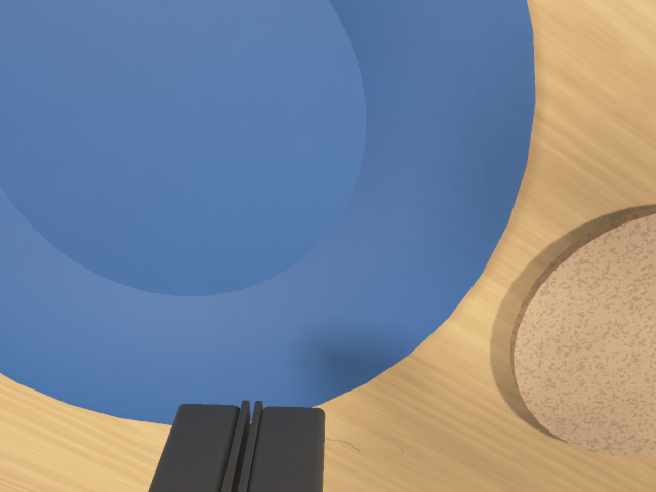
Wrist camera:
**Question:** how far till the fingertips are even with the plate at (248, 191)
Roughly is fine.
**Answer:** 6 cm

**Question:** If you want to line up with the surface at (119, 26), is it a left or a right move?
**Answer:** left

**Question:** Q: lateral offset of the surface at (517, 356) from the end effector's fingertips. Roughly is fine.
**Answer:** 7 cm to the right

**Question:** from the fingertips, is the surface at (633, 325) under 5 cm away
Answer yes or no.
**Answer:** no

